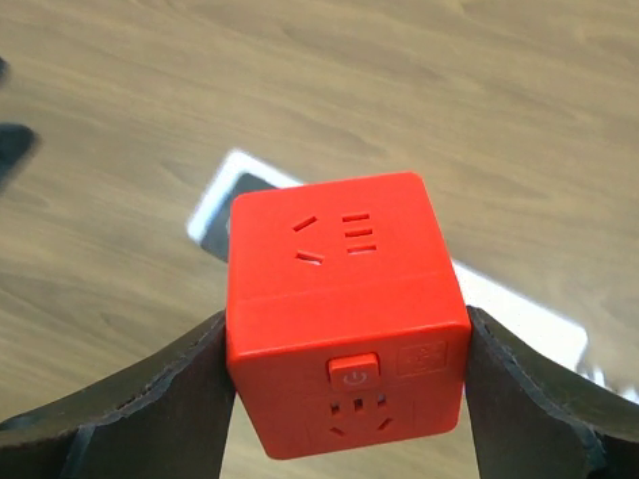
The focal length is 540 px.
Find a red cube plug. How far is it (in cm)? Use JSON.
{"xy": [348, 324], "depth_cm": 12.5}
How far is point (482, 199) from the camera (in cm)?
42.6
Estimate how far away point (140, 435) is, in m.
0.086
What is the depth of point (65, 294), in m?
0.436
